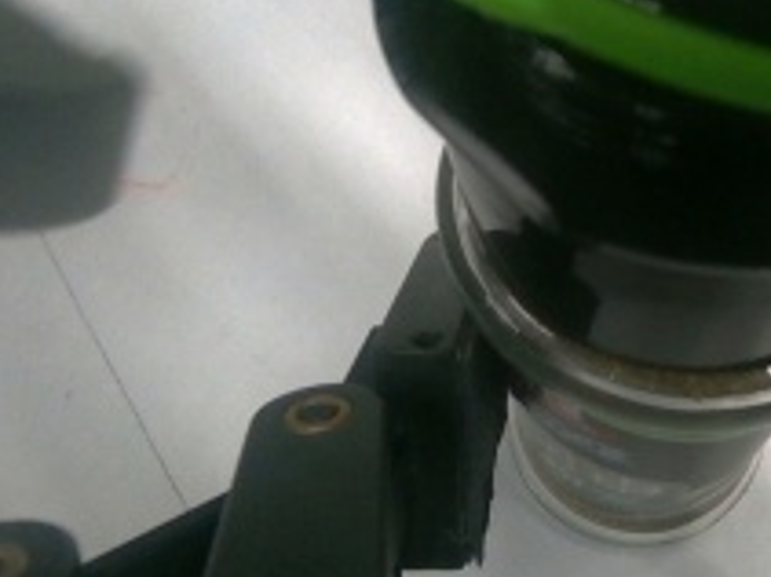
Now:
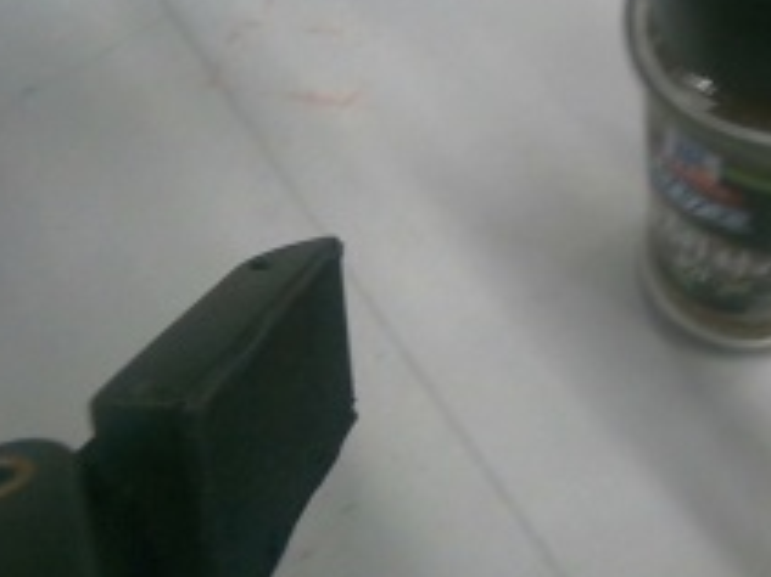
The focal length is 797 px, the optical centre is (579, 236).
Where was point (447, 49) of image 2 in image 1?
[290, 119]
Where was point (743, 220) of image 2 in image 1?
[620, 454]
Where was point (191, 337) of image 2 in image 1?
on the gripper
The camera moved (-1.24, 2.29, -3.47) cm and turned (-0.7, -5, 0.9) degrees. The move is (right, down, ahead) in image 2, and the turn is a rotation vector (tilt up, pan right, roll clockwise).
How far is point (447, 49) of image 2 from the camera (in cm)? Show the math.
In image 1: (290, 119)
Lens distortion: small
Corrected for the turn = (290, 119) rotated by (0.7, 5, -0.9) degrees = (364, 116)
Parallax in x = 364 − 447 = -83 px
Pixels from centre = 364 − 579 = -215 px
Depth = (focal length × move right − pixels from centre × move ahead) / parallax = (797 × (-1.24) − (-215) × (-3.47)) / (-83) = (-988.28 − 746.05) / (-83) = -1734.33 / (-83) = 20.9 cm
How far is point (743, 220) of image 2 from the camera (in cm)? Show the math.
In image 1: (620, 454)
Lens distortion: small
Corrected for the turn = (620, 454) rotated by (0.7, 5, -0.9) degrees = (693, 444)
Parallax in y = 444 − 220 = 224 px
Pixels from centre = 444 − 236 = 208 px
Depth = (focal length × move down − pixels from centre × move ahead) / parallax = (797 × 2.29 − 208 × (-3.47)) / 224 = (1825.13 − (-721.76)) / 224 = 2546.89 / 224 = 11.4 cm
